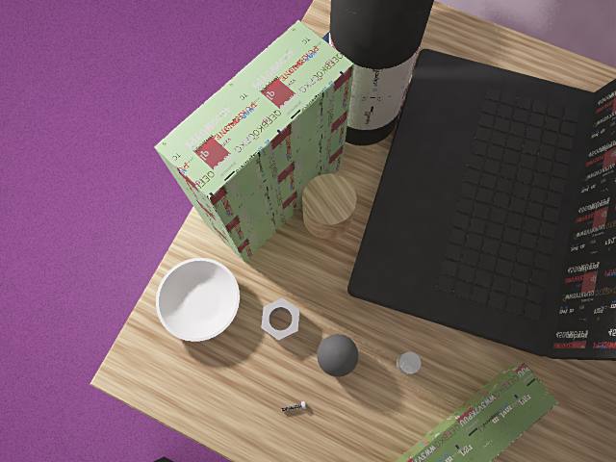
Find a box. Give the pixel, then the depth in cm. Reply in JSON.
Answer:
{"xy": [264, 139], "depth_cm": 39.5}

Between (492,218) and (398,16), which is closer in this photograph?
(398,16)

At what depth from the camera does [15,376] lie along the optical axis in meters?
1.133

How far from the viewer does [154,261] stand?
120.8 cm

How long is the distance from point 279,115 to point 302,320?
0.244 meters

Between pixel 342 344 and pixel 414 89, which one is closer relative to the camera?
pixel 342 344

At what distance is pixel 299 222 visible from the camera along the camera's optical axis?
588mm

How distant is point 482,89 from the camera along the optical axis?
0.624 metres

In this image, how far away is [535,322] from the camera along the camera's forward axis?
0.540 metres

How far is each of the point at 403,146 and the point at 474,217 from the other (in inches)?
4.56

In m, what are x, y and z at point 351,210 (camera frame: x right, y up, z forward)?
(0.046, 0.022, 0.534)

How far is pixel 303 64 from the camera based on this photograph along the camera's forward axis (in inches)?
16.30

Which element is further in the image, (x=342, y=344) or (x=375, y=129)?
(x=375, y=129)

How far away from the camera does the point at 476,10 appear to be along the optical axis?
97.0 cm

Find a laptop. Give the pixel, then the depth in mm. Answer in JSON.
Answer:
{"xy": [499, 210], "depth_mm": 576}

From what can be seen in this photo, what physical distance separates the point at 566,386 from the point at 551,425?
0.143 ft

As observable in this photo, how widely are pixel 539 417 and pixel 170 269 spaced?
39.8 centimetres

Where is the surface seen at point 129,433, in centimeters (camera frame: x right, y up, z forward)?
(-38.4, -43.6, 109.6)

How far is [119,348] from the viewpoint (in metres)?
0.549
